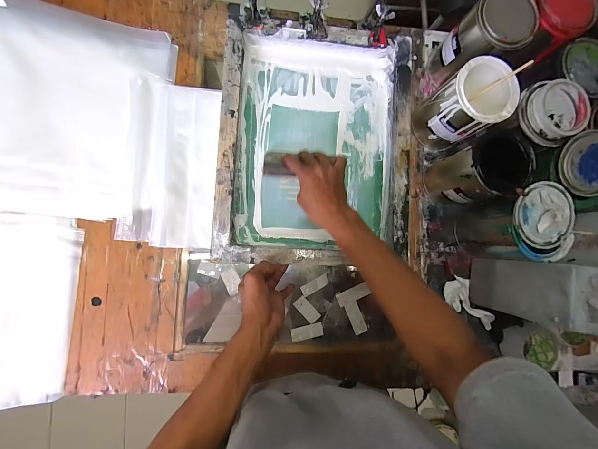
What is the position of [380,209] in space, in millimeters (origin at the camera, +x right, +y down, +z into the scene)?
(166, -30, 550)

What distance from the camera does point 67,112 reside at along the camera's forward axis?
1.605ft

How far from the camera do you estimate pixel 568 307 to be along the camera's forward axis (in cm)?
38.5

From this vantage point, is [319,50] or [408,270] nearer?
[408,270]

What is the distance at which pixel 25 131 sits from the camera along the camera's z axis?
0.470 meters

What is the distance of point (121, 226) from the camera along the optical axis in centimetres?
49.0

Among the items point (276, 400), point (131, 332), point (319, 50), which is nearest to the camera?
point (276, 400)

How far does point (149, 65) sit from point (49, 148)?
23.1 cm

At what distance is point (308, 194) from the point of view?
1.394 feet

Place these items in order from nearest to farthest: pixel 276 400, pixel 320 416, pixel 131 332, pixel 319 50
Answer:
1. pixel 320 416
2. pixel 276 400
3. pixel 131 332
4. pixel 319 50

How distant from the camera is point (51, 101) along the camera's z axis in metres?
0.486

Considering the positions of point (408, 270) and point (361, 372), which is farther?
point (361, 372)

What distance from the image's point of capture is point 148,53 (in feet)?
1.707

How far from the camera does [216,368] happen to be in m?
0.355

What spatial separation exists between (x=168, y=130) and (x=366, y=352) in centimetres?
57.7

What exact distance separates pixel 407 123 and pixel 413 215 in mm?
183

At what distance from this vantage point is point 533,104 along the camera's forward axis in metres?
0.448

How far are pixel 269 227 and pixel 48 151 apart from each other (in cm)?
40.9

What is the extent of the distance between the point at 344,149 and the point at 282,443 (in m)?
0.481

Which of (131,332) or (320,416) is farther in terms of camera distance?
(131,332)

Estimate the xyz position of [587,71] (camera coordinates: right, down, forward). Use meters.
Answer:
(0.498, -0.265, 0.470)

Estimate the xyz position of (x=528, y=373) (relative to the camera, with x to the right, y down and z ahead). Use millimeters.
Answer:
(215, 140, 255)

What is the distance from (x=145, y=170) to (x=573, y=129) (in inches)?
29.19
